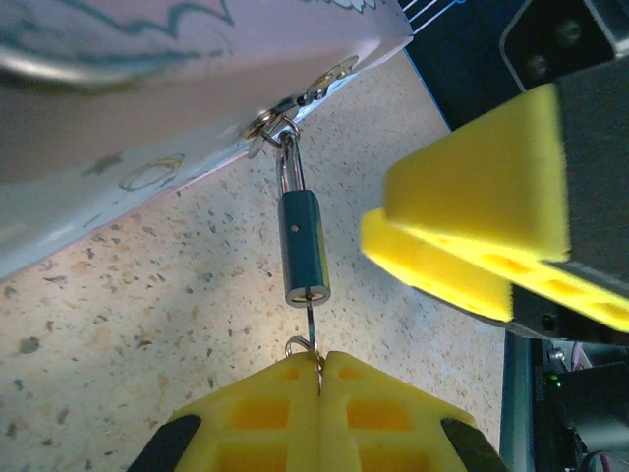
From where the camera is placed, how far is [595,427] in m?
0.30

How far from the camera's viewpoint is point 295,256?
0.289 feet

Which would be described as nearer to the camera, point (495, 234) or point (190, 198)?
point (495, 234)

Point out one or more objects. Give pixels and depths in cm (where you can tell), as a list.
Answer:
- key [311,332]
- pale printed tin [147,98]
- padlock [303,246]: 8.9 cm

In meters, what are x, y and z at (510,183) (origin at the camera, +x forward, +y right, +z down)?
(0.074, 0.038, -0.010)

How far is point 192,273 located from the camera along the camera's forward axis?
0.12m

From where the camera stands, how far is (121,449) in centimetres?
8.4

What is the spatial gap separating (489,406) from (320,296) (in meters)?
0.21

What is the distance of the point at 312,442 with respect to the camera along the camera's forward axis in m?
0.06

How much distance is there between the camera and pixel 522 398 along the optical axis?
0.973ft

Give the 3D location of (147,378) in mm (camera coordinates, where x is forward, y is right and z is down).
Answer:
(95, -42, 36)

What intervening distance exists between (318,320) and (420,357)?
7.9 centimetres

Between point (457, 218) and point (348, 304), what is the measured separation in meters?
0.10

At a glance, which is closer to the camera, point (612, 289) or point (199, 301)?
point (612, 289)

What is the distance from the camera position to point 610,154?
70 mm

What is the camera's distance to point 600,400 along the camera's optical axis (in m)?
0.30

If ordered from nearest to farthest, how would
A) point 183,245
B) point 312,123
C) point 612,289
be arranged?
point 612,289
point 183,245
point 312,123
